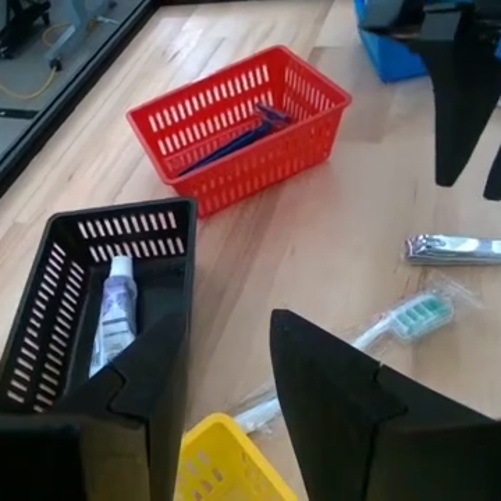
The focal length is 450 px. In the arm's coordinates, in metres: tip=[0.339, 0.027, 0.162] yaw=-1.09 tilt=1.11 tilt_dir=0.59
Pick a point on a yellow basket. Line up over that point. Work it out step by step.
Yellow basket: pixel (224, 471)
Spot straight below the gripper: (270, 476)
Offset right in the picture ≈ -0.024 m
Offset up in the picture ≈ 0.011 m
Picture right, in the arm's axes = (cos(yaw), sin(yaw)) = (cos(-1.09), sin(-1.09)) = (0.462, -0.887)
Picture up, in the arm's axes = (-sin(yaw), cos(yaw)) = (0.887, 0.462)
Move = offset right * picture right + offset up * picture up = -0.024 * (0.462, -0.887) + 0.011 * (0.887, 0.462) = (-0.001, 0.026) m
Target = tip + move = (0.339, 0.027) + (-0.001, 0.026) = (0.338, 0.053) m
Distance to move = sqrt((-0.001)^2 + 0.026^2) = 0.026 m
Lined up before moving (within 0.02 m)? 0.026 >= 0.02, so no
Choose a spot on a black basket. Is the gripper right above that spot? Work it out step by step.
Black basket: pixel (145, 230)
Spot straight below the gripper: (270, 476)
Offset right in the picture ≈ -0.071 m
Offset up in the picture ≈ 0.176 m
Picture right, in the arm's axes = (cos(yaw), sin(yaw)) = (cos(-1.09), sin(-1.09)) = (0.462, -0.887)
Picture up, in the arm's axes = (-sin(yaw), cos(yaw)) = (0.887, 0.462)
Move = offset right * picture right + offset up * picture up = -0.071 * (0.462, -0.887) + 0.176 * (0.887, 0.462) = (0.123, 0.144) m
Target = tip + move = (0.339, 0.027) + (0.123, 0.144) = (0.462, 0.171) m
Distance to move = sqrt(0.123^2 + 0.144^2) = 0.189 m
Lined up (within 0.02 m)? 0.189 >= 0.02, so no
